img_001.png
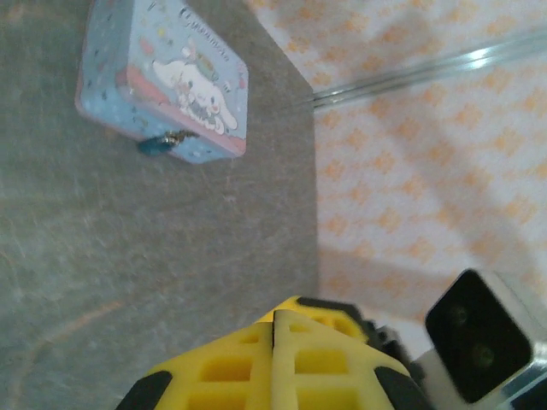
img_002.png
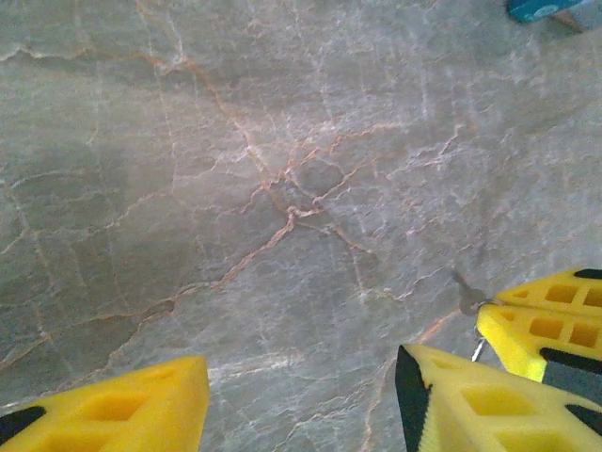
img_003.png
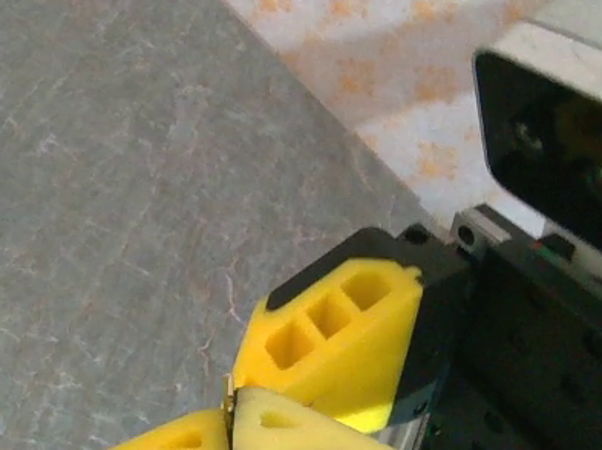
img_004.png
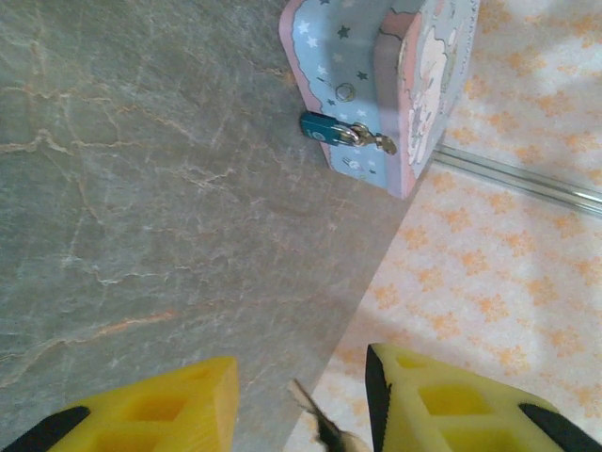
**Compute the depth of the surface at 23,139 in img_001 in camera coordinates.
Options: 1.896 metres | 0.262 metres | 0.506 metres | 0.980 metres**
0.262 metres

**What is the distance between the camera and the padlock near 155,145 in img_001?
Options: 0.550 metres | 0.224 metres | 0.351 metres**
0.351 metres

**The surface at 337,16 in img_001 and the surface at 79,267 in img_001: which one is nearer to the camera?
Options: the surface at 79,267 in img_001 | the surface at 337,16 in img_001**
the surface at 79,267 in img_001

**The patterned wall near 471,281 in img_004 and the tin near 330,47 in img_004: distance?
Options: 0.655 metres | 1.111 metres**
0.655 metres

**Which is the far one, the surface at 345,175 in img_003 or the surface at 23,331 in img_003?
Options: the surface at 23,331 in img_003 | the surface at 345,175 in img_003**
the surface at 345,175 in img_003

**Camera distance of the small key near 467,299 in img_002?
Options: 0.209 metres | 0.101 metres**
0.209 metres

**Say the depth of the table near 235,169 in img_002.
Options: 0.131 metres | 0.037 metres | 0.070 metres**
0.131 metres

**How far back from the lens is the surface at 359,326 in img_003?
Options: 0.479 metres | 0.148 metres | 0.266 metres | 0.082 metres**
0.148 metres

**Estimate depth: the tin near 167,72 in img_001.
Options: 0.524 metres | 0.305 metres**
0.305 metres

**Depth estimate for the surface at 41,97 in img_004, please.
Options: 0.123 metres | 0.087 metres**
0.123 metres

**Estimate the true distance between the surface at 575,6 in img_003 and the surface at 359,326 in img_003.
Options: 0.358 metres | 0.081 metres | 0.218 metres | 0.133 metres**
0.081 metres

